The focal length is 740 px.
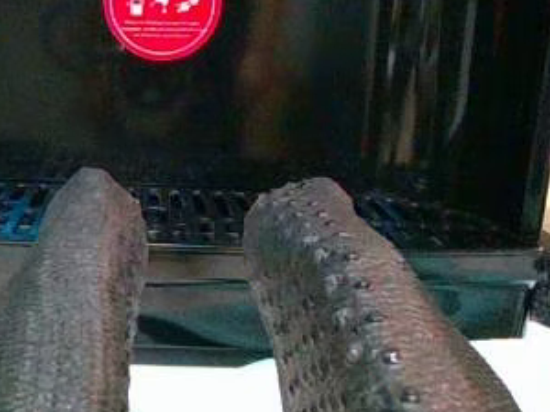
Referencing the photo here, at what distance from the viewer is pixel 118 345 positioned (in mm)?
67

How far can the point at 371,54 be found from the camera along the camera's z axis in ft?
0.988

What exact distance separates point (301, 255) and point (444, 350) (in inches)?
0.86

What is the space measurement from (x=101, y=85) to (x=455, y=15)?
0.142 metres

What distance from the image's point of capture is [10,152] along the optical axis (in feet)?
0.973

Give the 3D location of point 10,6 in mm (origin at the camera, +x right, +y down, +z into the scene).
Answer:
(-106, -80, 274)

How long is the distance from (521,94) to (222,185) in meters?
0.120

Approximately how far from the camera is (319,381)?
7.7 cm

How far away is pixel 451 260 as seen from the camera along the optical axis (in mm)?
274

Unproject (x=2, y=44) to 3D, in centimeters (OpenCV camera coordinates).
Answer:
(-11.0, -6.5, 27.9)

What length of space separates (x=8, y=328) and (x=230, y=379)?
0.632 feet

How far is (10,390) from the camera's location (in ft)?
0.195

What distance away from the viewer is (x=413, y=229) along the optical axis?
29.0cm

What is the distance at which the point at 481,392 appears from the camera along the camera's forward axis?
66 mm

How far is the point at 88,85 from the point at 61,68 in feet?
0.043

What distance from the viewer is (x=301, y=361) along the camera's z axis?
8.4 cm

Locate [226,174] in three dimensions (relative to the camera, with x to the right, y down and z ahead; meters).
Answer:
(-0.021, -0.014, 0.309)

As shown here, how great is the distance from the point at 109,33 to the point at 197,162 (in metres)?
0.065
